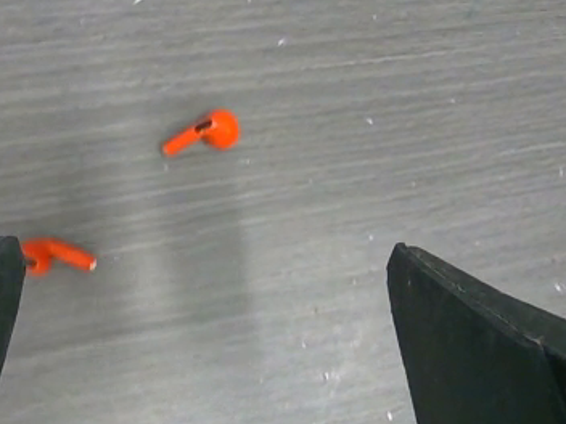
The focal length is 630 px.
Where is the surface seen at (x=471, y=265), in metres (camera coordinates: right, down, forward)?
(0.086, 0.024, 0.303)

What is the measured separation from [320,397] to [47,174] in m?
0.15

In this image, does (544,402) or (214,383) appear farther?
(214,383)

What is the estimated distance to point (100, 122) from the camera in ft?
0.83

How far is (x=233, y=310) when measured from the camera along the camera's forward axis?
266 mm

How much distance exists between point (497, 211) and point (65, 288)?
0.20 meters

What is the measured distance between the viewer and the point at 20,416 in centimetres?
23.7

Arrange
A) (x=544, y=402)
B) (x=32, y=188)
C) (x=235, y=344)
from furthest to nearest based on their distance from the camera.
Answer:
1. (x=235, y=344)
2. (x=32, y=188)
3. (x=544, y=402)

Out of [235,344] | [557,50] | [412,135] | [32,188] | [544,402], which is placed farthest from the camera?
[557,50]

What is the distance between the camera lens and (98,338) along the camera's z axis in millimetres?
248

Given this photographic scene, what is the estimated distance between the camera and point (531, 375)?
0.09 m

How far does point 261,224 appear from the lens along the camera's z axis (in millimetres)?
272

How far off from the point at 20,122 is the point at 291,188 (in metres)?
0.12

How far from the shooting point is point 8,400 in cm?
23.6

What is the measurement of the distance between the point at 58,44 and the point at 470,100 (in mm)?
191

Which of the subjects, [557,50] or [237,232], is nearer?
[237,232]

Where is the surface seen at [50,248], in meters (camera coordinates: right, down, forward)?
(-0.090, 0.014, 0.238)

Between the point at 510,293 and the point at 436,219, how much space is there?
0.05 metres

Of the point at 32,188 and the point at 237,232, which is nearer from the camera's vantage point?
the point at 32,188

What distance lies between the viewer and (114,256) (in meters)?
0.25

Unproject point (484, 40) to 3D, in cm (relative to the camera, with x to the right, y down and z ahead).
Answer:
(9.7, -8.3, 31.3)

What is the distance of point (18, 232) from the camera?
240mm

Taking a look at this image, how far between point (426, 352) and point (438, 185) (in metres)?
0.18
